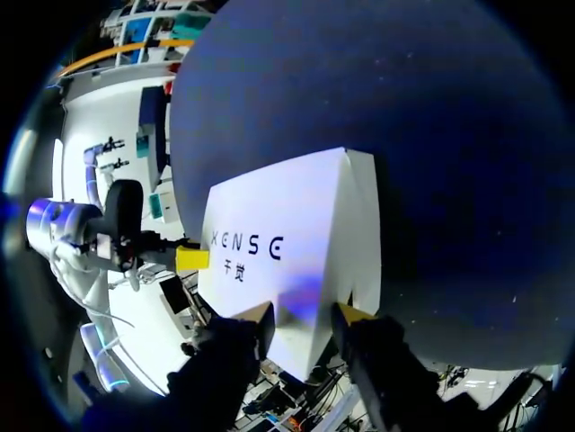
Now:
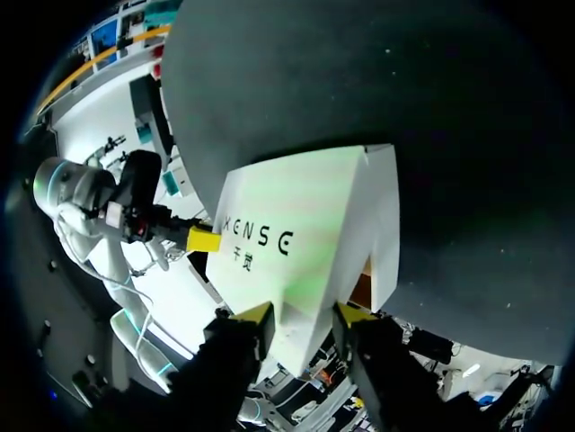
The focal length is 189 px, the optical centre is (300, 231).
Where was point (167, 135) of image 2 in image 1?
[163, 153]
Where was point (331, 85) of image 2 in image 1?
[322, 97]
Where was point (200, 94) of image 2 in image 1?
[204, 109]
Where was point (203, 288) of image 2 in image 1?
[172, 321]
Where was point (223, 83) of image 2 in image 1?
[227, 98]
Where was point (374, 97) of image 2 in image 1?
[357, 105]
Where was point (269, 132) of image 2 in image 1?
[259, 144]
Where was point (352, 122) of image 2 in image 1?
[337, 128]
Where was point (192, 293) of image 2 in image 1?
[160, 323]
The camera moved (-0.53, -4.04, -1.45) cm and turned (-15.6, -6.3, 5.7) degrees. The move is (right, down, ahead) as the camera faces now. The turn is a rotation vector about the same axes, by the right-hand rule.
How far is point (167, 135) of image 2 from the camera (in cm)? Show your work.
Same point in image 1: (163, 153)
Lens distortion: too large to triangulate
Depth ≈ 88.0 cm
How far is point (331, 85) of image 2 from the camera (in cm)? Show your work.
Same point in image 1: (322, 97)
Lens distortion: too large to triangulate
Depth ≈ 11.0 cm
